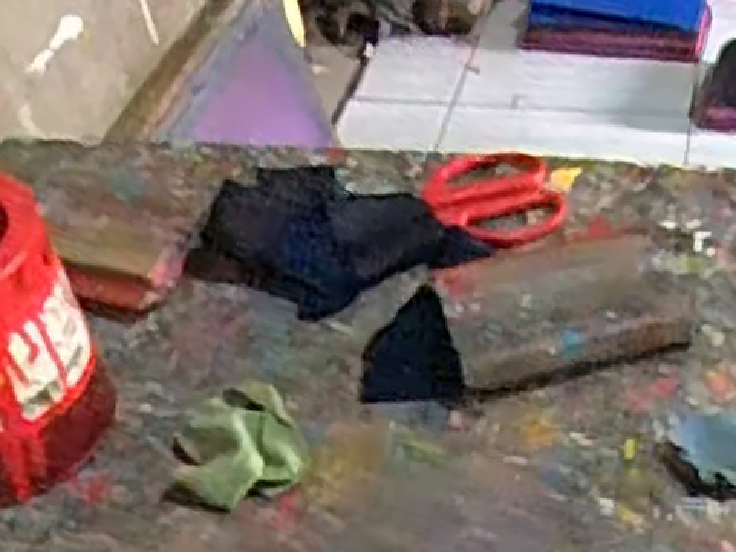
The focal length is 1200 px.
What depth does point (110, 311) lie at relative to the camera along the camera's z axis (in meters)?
0.760

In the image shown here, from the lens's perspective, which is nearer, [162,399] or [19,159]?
[162,399]

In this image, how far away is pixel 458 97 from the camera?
2.152 meters

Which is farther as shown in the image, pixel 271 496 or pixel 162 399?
pixel 162 399

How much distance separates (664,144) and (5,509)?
1.563 meters

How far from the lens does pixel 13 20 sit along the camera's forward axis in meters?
0.972

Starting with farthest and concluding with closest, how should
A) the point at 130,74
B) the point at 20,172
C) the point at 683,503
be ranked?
the point at 130,74
the point at 20,172
the point at 683,503

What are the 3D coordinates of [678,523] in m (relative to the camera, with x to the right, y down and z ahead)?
(0.153, 0.122, 0.577)

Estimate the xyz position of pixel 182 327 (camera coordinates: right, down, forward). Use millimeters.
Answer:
(-107, 31, 748)

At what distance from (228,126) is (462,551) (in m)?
0.679

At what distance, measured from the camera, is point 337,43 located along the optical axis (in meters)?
2.331

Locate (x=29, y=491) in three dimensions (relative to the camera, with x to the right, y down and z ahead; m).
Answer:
(-0.170, 0.111, 0.659)

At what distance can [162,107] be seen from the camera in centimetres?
113.5

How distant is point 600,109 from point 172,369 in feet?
5.023

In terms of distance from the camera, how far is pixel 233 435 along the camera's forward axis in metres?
0.646

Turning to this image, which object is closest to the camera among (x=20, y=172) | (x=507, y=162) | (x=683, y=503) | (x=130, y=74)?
(x=683, y=503)

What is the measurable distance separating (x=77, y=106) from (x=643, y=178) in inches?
20.23

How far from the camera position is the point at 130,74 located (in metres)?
1.147

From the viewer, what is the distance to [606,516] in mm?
590

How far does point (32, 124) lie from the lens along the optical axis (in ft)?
3.301

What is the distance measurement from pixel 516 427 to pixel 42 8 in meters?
0.575

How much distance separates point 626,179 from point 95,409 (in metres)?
0.361

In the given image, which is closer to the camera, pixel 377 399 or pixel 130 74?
pixel 377 399
